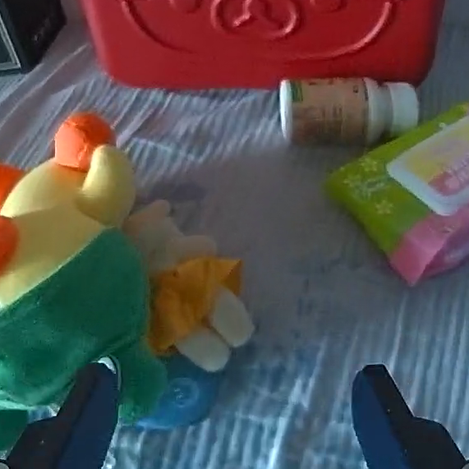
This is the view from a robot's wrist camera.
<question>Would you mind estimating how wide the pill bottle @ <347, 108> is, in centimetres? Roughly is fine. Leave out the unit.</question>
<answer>5</answer>
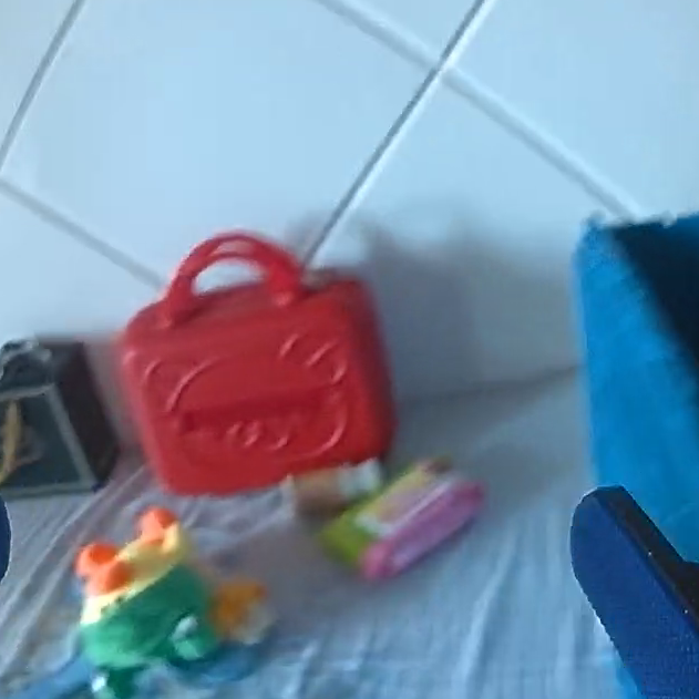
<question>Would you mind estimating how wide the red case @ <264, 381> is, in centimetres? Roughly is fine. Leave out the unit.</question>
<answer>28</answer>
